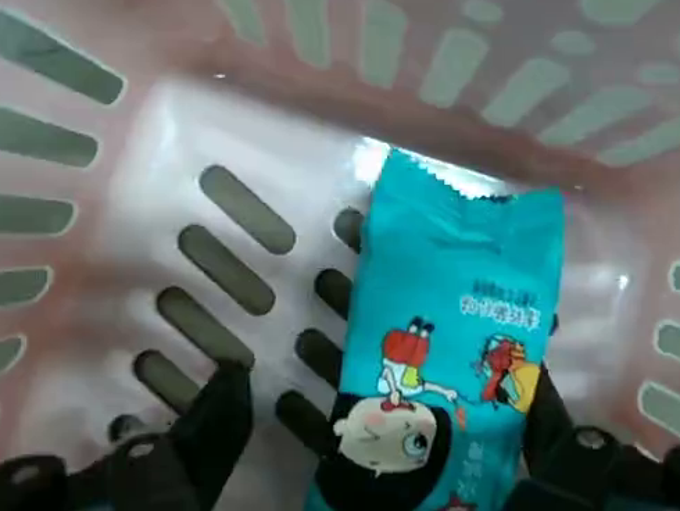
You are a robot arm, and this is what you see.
In the gripper's frame of reference, is the pink basket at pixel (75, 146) up or down from the jaws' axis, and how much?
1. down 6.6 cm
2. up 6.6 cm
2
which way to nudge the arm for the pink basket, left or right
1. left
2. right
1
